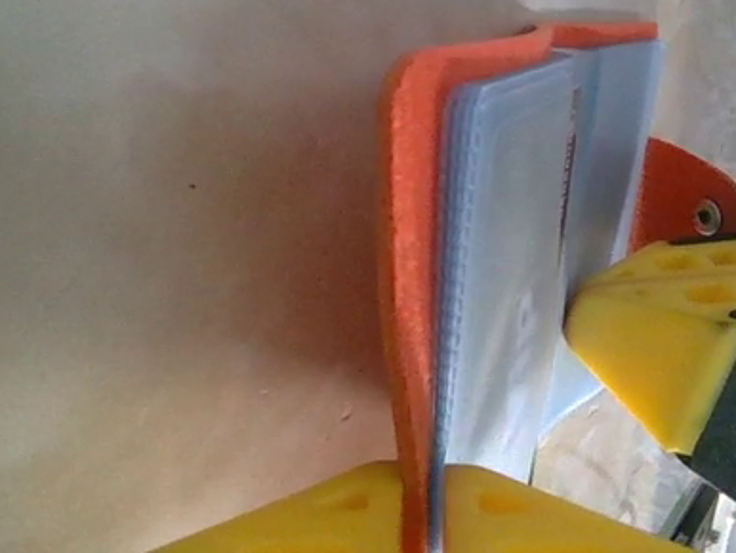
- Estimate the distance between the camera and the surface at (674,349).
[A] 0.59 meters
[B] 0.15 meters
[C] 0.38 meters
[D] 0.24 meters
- [B] 0.15 meters
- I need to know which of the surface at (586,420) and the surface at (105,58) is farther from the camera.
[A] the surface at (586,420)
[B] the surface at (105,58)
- [A] the surface at (586,420)
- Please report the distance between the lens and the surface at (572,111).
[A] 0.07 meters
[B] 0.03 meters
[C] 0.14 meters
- [C] 0.14 meters
